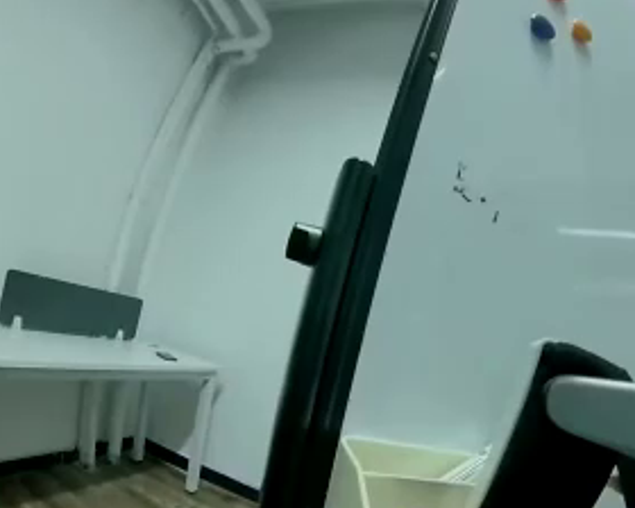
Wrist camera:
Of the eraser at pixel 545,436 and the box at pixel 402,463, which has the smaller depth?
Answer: The eraser.
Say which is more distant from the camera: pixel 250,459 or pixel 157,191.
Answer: Pixel 157,191.
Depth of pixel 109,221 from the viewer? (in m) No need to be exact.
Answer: Roughly 2.0 metres.
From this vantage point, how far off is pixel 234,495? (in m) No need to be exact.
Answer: Roughly 1.7 metres.
